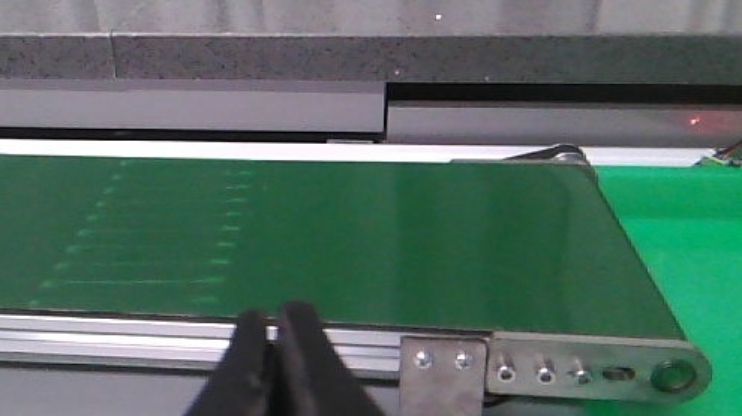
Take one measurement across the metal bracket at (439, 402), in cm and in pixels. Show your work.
Physical size ≈ 3.3 cm
Edge pixels: (399, 400), (482, 405)
Size in pixels = sqrt((482 - 399)^2 + (405 - 400)^2) = 83 px
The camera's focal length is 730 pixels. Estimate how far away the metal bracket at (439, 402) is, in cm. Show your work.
Depth = focal length * physical size / size in pixels = 730 * 3.3 / 83 = 29.0 cm
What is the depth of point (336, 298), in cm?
31.0
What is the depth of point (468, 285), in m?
0.314
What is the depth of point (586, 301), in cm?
30.0
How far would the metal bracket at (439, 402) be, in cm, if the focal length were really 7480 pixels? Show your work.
Depth = focal length * physical size / size in pixels = 7480 * 3.3 / 83 = 297.4 cm
